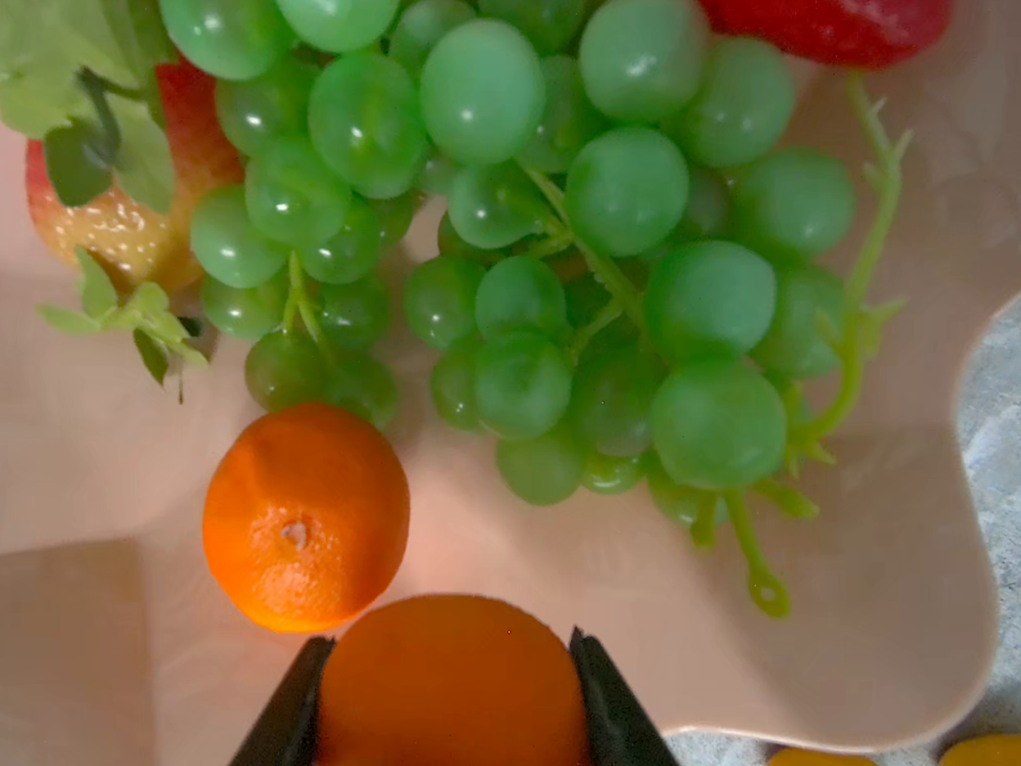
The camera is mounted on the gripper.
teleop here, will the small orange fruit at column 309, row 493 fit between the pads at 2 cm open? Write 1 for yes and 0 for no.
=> 0
